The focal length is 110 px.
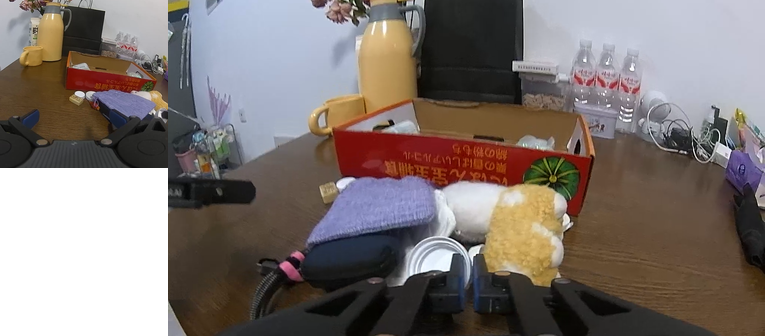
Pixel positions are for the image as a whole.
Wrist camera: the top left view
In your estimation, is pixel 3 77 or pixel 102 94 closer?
pixel 102 94

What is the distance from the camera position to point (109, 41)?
60.4 centimetres

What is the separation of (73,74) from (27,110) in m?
0.155

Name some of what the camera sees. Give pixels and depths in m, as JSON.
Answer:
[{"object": "tan block", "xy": [76, 100], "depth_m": 0.272}]

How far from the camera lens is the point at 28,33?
26.53 inches

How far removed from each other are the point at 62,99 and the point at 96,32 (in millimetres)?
497

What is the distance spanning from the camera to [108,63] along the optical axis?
1.745 feet

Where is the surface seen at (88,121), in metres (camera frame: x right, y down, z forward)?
(0.009, 0.081, 0.231)

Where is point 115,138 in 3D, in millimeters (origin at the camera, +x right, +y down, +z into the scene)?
(22, 36, 66)

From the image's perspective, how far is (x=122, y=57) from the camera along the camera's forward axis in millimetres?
679

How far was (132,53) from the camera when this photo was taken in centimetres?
75.4

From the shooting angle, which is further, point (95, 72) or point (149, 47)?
point (149, 47)

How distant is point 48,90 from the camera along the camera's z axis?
30.7 centimetres

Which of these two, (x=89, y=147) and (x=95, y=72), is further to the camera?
(x=95, y=72)

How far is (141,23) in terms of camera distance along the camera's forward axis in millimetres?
684

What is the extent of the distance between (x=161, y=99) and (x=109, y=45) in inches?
18.50

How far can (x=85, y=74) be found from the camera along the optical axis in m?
0.305

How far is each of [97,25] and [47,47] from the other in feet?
1.079
